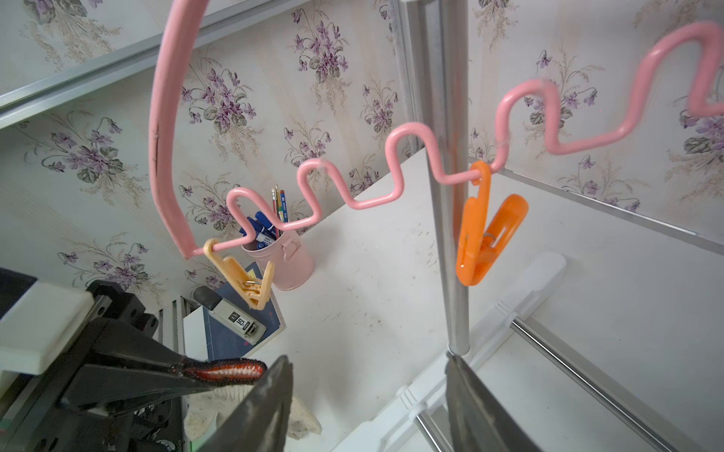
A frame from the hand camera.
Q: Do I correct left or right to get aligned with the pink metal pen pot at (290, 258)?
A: Pretty sure it's left.
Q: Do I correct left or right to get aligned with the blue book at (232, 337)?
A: Pretty sure it's left.
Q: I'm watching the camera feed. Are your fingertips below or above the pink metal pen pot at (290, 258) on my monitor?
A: In the photo, the fingertips are below the pink metal pen pot at (290, 258).
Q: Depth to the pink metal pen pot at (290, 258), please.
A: 462 millimetres or so.
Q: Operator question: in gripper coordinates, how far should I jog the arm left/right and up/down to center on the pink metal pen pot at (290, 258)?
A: Move the gripper 137 millimetres to the left and 170 millimetres down.
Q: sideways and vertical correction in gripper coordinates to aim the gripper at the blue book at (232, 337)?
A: The in-plane displacement from the gripper axis to the blue book at (232, 337) amounts to 238 millimetres to the left and 280 millimetres down.
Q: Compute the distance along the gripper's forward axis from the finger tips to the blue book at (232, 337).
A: Roughly 255 millimetres.
